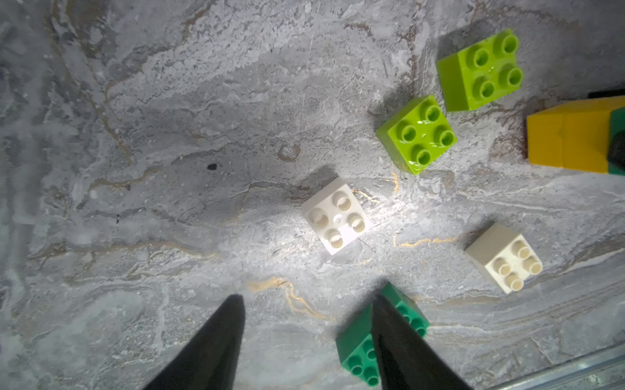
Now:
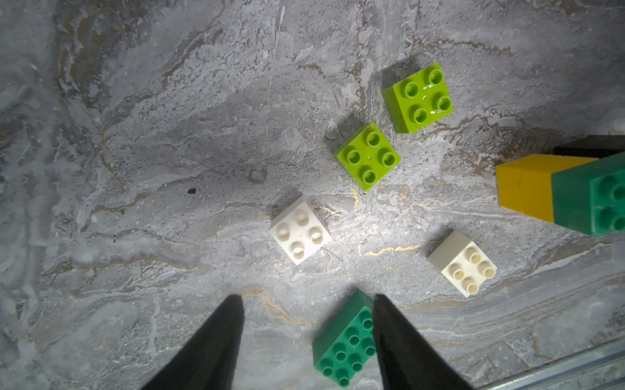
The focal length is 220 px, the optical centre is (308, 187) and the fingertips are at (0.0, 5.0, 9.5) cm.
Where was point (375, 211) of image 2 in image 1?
[415, 198]
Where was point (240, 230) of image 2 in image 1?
[265, 214]
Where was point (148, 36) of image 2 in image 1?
out of view
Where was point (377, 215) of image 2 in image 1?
[417, 203]
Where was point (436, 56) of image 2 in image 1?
[499, 25]
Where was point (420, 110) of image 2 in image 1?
[487, 84]
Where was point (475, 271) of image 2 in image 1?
[520, 266]
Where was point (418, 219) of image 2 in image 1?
[459, 209]
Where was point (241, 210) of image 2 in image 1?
[268, 191]
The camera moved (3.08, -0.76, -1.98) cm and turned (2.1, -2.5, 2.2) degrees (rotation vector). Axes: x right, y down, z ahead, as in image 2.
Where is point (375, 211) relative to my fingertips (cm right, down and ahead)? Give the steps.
Same point in image 1: (415, 198)
Lens distortion: small
With the camera's turn undone = (415, 198) rotated by (-2.1, 2.5, -2.2) degrees = (428, 202)
Disparity in x = 428 − 375 = 53 px
Pixels from centre = 428 − 308 = 120 px
Depth = (focal length × move right − pixels from centre × move ahead) ÷ disparity = (220 × 3.08 − 120 × (-1.98)) ÷ 53 = (677.6 − (-237.6)) ÷ 53 = 915.2 ÷ 53 = 17.3 cm
Right of the camera ≈ 5.2 cm
Down from the camera ≈ 1.7 cm
Offset = (right, down, depth) − fingertips = (5.2, 1.7, 17.3) − (0.0, 5.0, 9.5) = (5.2, -3.3, 7.8) cm
If I closed now, would that point be between the fingertips? no
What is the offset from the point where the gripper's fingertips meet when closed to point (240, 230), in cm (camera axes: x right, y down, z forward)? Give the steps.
Same point in image 1: (265, 214)
Lens distortion: small
With the camera's turn undone = (265, 214) rotated by (-2.1, 2.5, -2.2) degrees = (276, 223)
Disparity in x = 276 − 240 = 36 px
Pixels from centre = 276 − 308 = -32 px
Depth = (focal length × move right − pixels from centre × move ahead) ÷ disparity = (220 × 3.08 − (-32) × (-1.98)) ÷ 36 = (677.6 − 63.36) ÷ 36 = 614.24 ÷ 36 = 17.1 cm
Right of the camera ≈ -5.3 cm
Down from the camera ≈ 3.1 cm
Offset = (right, down, depth) − fingertips = (-5.3, 3.1, 17.1) − (0.0, 5.0, 9.5) = (-5.3, -1.9, 7.6) cm
If I closed now, would that point be between the fingertips? no
